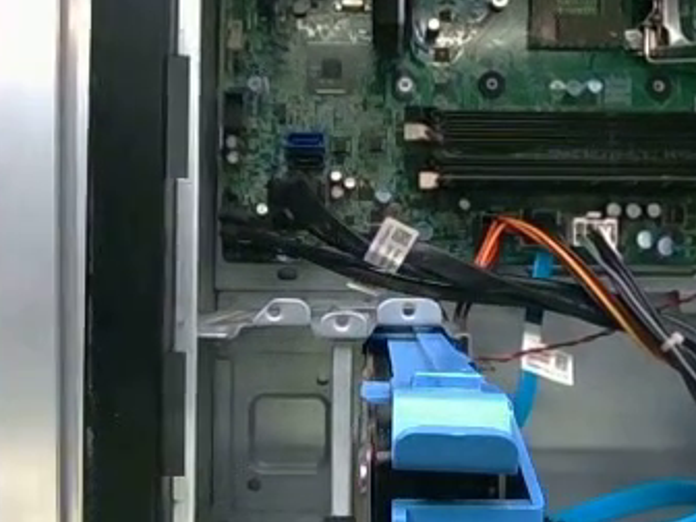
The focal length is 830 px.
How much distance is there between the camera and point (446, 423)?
0.115 m

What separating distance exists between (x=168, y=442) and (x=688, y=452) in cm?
26.6

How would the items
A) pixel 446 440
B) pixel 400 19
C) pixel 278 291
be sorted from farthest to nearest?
pixel 278 291 → pixel 400 19 → pixel 446 440

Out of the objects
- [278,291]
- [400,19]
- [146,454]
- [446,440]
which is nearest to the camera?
[446,440]

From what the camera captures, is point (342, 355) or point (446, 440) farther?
point (342, 355)

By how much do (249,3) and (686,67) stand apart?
19.8 centimetres

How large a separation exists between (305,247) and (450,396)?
18.9cm

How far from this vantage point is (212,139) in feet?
1.157

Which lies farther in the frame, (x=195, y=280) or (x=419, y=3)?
(x=419, y=3)

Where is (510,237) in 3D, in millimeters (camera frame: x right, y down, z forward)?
(67, -10, 338)

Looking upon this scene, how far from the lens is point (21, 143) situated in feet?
1.271

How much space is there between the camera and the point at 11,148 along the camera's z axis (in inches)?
15.26

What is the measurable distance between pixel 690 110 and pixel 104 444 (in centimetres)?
28.6

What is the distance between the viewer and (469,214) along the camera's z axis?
1.176ft

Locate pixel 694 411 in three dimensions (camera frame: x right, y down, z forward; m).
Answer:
(0.162, 0.070, 0.378)

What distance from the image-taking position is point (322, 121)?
0.364 meters

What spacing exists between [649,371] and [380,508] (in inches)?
11.65

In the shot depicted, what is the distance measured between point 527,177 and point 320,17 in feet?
0.384

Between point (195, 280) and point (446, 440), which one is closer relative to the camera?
point (446, 440)

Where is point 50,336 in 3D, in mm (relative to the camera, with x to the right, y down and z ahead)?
(-137, 35, 386)

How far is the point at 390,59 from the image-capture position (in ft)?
1.193

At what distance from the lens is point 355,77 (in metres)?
0.364

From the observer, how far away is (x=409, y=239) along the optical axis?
0.290 meters
